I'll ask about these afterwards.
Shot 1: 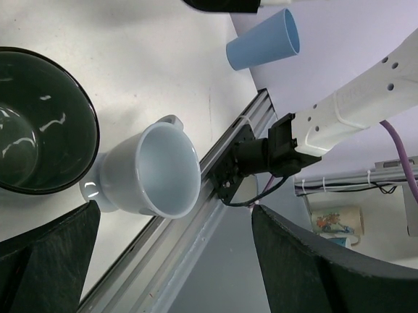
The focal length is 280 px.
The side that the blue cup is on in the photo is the right.
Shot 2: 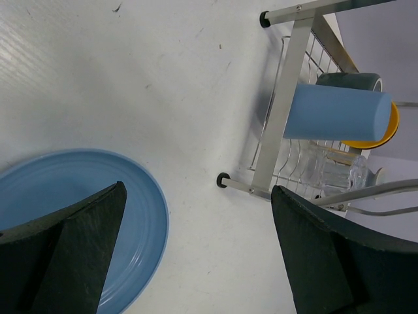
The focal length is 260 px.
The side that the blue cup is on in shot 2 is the right.
